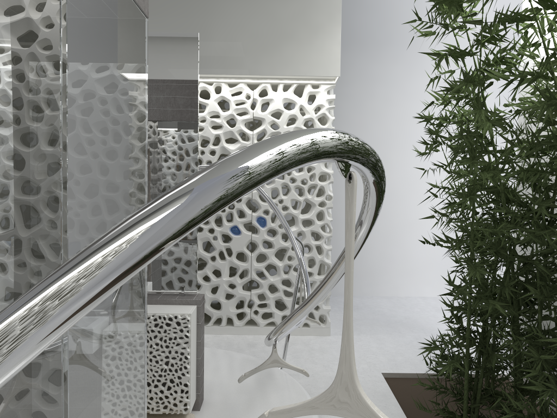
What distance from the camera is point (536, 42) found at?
2522 mm

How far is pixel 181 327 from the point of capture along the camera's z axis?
3.34 metres

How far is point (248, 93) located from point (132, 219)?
554 cm

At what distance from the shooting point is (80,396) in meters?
1.38

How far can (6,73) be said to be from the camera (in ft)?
4.13

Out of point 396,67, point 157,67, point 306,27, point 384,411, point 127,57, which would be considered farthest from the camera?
point 396,67

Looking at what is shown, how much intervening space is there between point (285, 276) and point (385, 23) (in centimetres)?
477

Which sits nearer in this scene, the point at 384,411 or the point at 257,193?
the point at 384,411

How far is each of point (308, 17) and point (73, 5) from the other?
4546 mm

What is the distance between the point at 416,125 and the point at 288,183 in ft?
10.9

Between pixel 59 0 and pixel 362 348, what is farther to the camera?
pixel 362 348

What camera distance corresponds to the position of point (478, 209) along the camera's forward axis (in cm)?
824

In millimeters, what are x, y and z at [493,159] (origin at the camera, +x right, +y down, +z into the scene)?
(3649, -837, 8202)

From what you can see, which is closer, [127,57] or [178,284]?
[127,57]

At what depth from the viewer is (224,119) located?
5914 mm

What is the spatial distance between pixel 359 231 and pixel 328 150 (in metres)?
0.85

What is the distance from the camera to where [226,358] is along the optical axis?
4767 mm

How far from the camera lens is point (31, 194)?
1273mm

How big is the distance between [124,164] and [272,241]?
4288mm

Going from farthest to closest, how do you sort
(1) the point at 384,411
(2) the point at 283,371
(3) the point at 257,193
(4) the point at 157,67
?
(3) the point at 257,193, (2) the point at 283,371, (1) the point at 384,411, (4) the point at 157,67

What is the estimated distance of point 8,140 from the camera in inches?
49.8

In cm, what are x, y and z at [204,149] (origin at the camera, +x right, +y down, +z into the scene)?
(-91, -73, 591)

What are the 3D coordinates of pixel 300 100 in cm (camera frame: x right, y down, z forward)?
(27, -132, 591)
